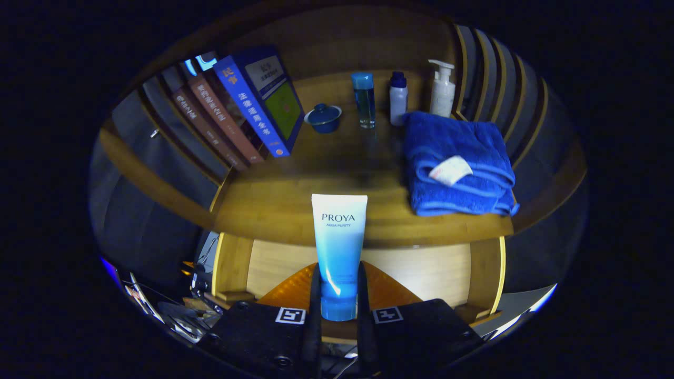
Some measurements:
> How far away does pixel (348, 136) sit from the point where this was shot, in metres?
Close to 0.330m.
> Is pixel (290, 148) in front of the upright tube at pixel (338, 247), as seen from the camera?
nope
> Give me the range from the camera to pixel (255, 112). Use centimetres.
Around 22.3cm.
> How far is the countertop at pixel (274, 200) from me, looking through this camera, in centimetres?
I'd say 27.7cm.
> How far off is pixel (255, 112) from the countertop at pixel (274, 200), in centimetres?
I'd say 17.4cm.
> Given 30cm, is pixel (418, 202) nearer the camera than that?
yep
